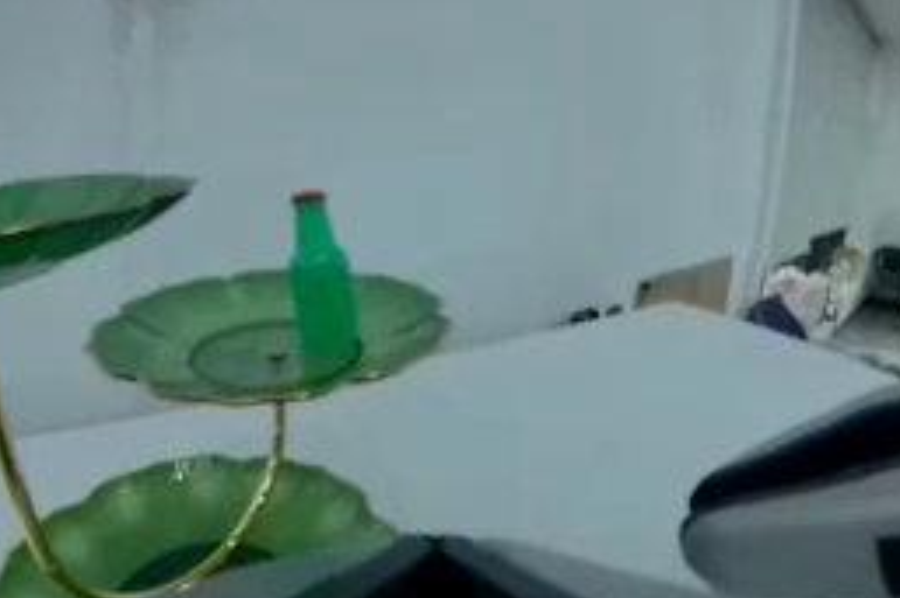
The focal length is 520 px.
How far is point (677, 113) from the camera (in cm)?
116.5
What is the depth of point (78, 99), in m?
0.464
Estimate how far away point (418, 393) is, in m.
0.596
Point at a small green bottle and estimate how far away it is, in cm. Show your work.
Pixel: (327, 330)
Opposite edges: (310, 192), (333, 373)
Span in pixels = sqrt((333 - 310)^2 + (373 - 192)^2) = 182 px
True span ≈ 10.3 cm
Depth = focal length * true span / span in pixels = 520 * 10.3 / 182 = 29.4 cm
